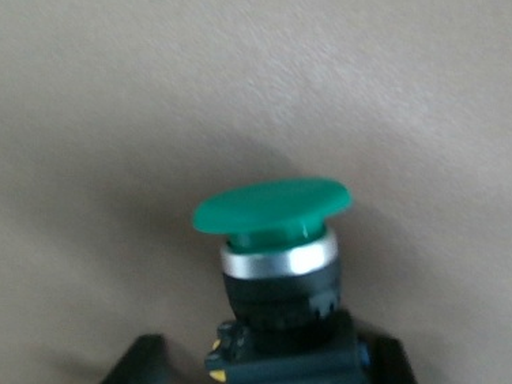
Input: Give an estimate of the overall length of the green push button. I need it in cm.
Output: 4 centimeters
